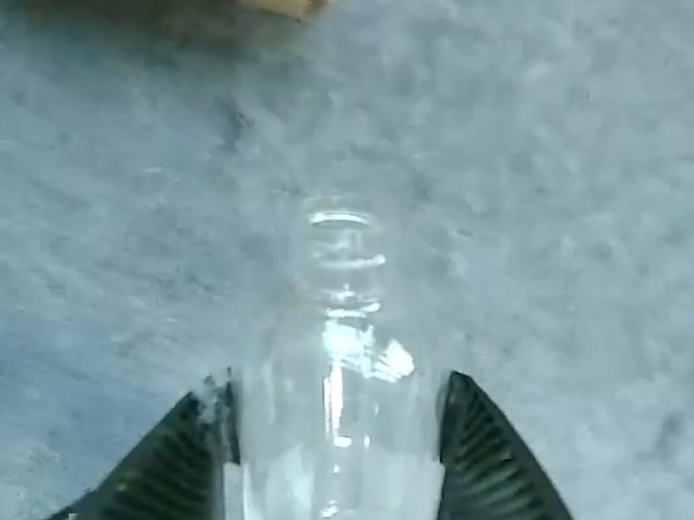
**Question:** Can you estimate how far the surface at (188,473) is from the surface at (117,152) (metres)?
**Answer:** 0.16

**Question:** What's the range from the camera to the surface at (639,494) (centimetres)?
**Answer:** 27

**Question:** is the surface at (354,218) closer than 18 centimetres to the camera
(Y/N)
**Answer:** N.

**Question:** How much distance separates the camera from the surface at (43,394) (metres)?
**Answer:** 0.24

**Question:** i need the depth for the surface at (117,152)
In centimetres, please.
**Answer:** 23

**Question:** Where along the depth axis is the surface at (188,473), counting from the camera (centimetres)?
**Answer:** 9

